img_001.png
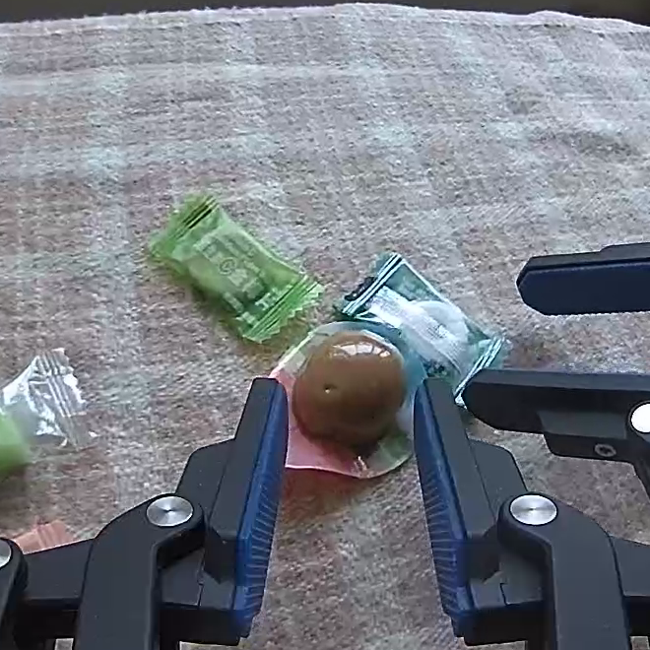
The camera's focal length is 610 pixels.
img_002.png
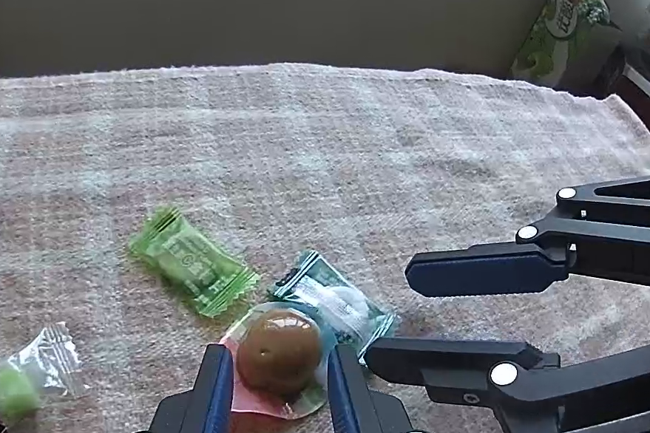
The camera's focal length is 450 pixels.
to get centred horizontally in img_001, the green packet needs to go right.
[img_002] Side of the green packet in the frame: left.
